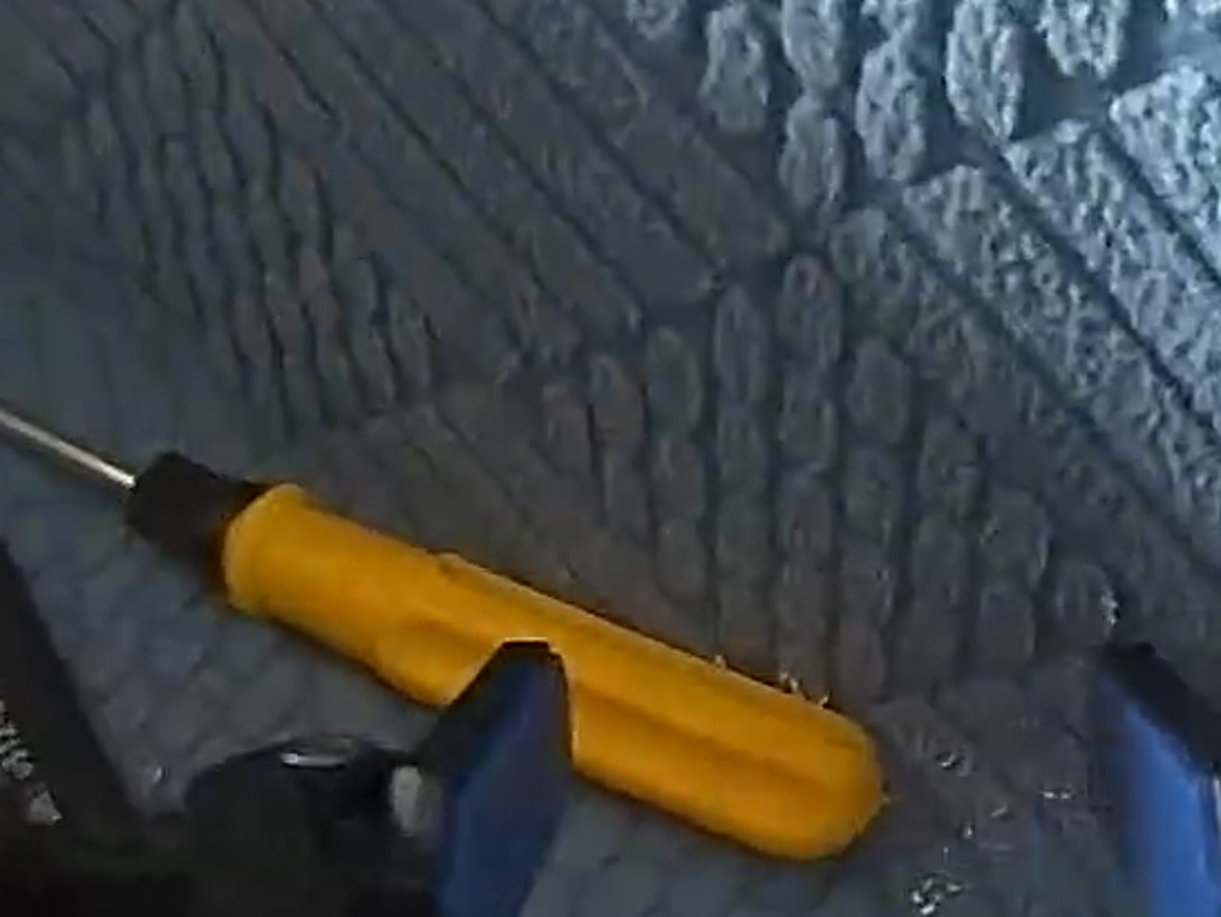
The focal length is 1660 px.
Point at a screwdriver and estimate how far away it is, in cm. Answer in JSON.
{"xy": [779, 774], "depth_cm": 19.6}
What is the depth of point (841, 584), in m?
0.190
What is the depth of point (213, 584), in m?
0.226
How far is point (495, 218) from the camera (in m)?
0.181
